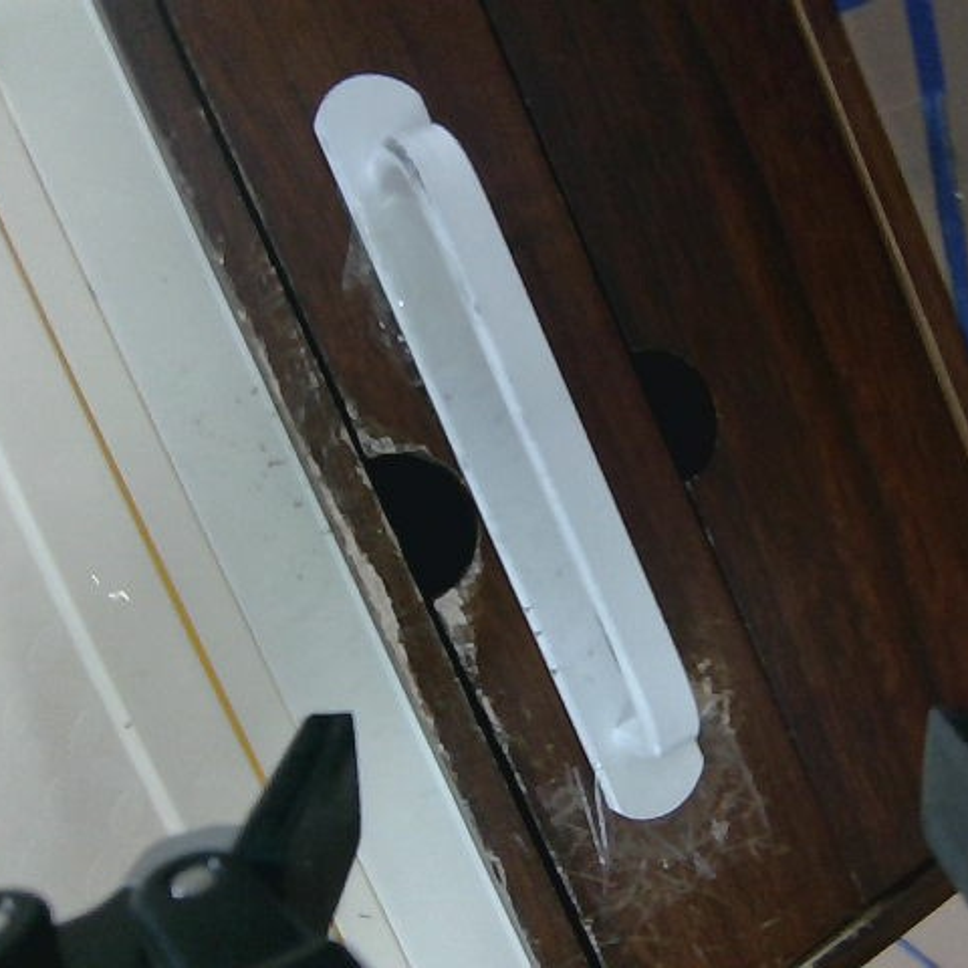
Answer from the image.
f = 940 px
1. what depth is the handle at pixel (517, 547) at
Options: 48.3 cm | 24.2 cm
24.2 cm
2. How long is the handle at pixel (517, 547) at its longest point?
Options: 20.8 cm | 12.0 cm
20.8 cm
